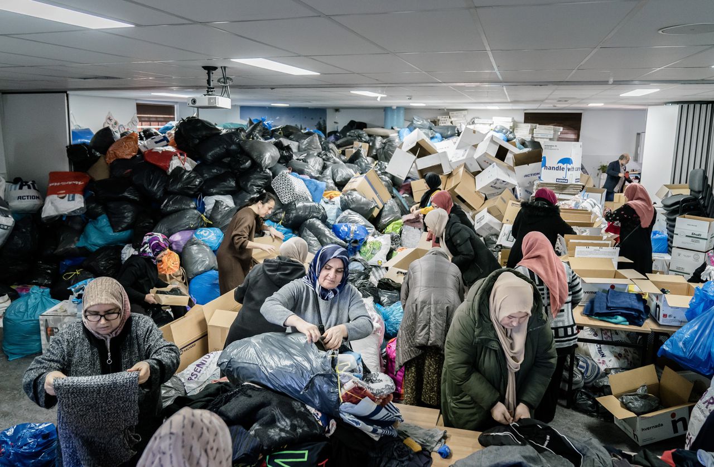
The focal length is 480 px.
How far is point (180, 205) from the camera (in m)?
4.734
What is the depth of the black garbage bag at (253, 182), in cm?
524.2
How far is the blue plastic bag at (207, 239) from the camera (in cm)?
461.3
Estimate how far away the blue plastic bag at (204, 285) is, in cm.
430.5
